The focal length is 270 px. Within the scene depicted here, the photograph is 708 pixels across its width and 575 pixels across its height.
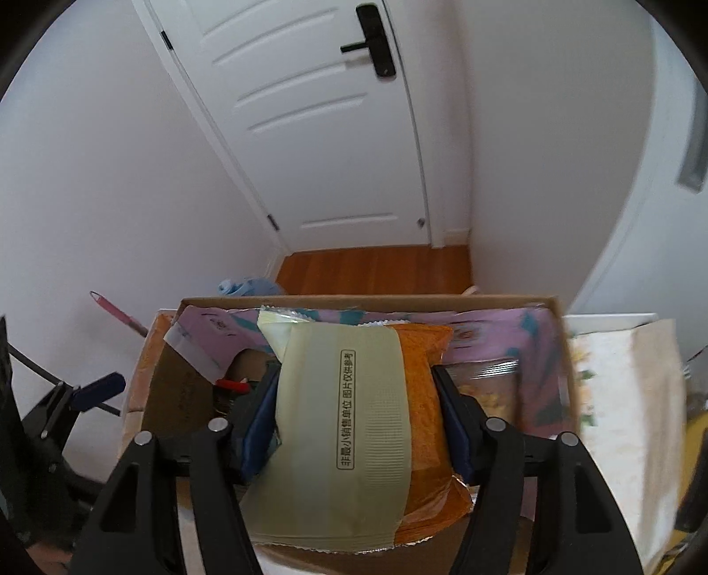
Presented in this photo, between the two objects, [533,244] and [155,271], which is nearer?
[533,244]

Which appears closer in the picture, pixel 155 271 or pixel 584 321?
pixel 584 321

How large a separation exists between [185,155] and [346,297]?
1.058m

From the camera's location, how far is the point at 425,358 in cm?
11.3

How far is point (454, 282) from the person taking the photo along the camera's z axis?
3.792ft

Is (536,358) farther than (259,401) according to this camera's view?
Yes

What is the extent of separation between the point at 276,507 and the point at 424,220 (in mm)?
1229

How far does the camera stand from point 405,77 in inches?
24.59

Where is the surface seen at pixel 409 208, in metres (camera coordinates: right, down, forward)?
(0.241, -0.407, 1.119)

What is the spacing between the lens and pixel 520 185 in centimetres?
37.2

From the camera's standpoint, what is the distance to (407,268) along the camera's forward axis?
1.260 meters

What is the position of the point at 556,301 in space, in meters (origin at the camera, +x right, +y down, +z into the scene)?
(0.124, 0.000, 0.134)

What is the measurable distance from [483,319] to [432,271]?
109.8 cm

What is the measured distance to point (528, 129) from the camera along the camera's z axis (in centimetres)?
27.1

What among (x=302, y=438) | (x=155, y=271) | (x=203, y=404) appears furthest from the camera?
(x=155, y=271)

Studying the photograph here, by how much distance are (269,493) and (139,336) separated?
905 mm

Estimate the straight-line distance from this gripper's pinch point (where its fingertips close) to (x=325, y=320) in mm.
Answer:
75

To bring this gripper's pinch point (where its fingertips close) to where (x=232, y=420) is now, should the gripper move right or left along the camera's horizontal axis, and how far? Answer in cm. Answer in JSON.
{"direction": "left", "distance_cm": 4.1}

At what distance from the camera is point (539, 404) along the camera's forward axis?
0.147 meters

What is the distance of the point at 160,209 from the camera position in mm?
738

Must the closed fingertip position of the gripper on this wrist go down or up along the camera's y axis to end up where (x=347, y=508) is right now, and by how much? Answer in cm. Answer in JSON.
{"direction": "down", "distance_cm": 3.2}

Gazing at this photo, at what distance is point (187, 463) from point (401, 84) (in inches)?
38.12

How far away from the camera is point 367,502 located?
2.83 inches

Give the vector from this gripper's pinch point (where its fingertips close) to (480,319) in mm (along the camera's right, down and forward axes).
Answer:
(80, -26, 33)

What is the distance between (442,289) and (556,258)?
0.907 metres

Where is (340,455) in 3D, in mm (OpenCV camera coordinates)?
(-5, 50, 79)

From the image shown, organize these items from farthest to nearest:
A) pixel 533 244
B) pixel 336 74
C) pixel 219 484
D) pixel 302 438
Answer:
1. pixel 336 74
2. pixel 533 244
3. pixel 302 438
4. pixel 219 484
